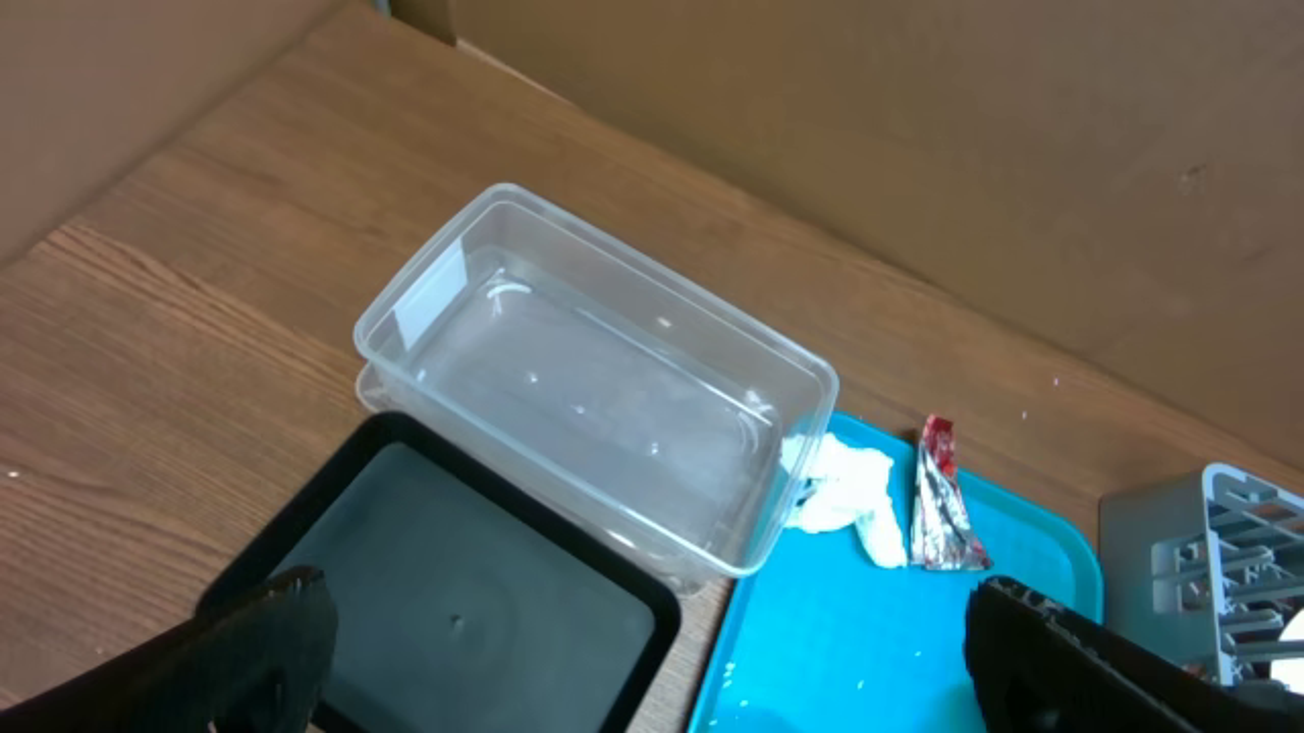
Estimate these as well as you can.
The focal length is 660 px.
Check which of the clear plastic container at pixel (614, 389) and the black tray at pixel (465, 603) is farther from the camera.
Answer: clear plastic container
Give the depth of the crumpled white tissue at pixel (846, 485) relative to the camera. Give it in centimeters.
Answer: 54.8
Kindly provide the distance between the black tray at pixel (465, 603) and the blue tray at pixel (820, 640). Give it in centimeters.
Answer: 26.9
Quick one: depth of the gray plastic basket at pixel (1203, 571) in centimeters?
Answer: 51.1
